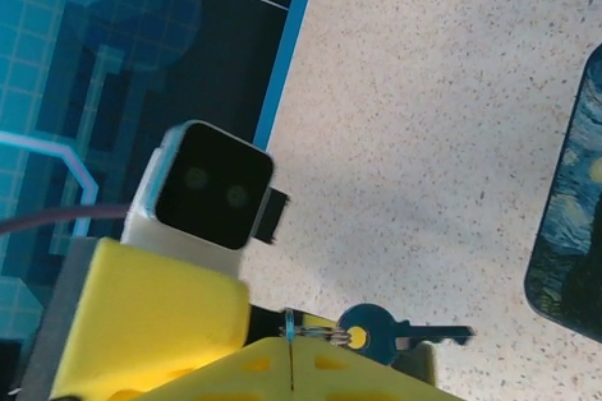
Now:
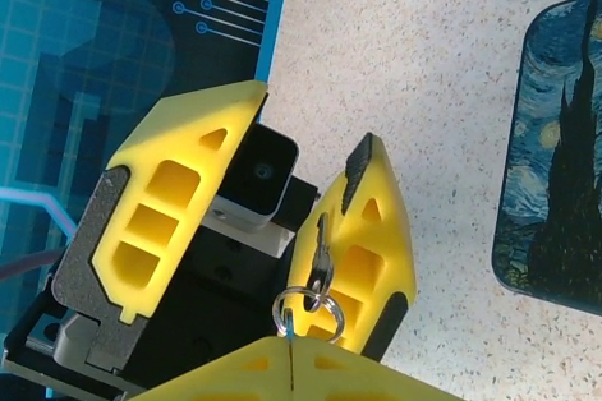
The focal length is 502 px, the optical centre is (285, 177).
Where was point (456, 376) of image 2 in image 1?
[465, 373]
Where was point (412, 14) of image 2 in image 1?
[456, 3]
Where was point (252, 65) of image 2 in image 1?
[278, 29]
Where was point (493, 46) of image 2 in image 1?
[541, 52]
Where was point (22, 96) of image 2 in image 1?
[45, 45]
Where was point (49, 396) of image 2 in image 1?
hidden
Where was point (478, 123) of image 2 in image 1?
[515, 128]
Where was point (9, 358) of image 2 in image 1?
moved
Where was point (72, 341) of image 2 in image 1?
moved
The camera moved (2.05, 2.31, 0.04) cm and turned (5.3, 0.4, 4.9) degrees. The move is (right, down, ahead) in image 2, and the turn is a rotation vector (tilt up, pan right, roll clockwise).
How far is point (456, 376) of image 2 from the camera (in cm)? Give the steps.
Same point in image 1: (465, 373)
Lens distortion: small
With the camera's turn undone = (465, 373) rotated by (-5.3, -0.4, -4.9) degrees = (487, 411)
Shift in y = 411 - 376 = 35 px
Pixels from centre = 411 - 177 = 234 px
Depth = (focal length × move down - pixels from centre × move ahead) / shift = (502 × 2.31 - 234 × 0.04) / 35 = (1159.62 - 9.36) / 35 = 1150.26 / 35 = 32.9 cm
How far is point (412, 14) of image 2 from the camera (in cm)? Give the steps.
Same point in image 1: (456, 3)
Lens distortion: small
With the camera's turn undone = (456, 3) rotated by (-5.3, -0.4, -4.9) degrees = (434, 41)
Shift in y = 41 - 14 = 27 px
Pixels from centre = 41 - 177 = -136 px
Depth = (focal length × move down - pixels from centre × move ahead) / shift = (502 × 2.31 - (-136) × 0.04) / 27 = (1159.62 - (-5.44)) / 27 = 1165.06 / 27 = 43.2 cm
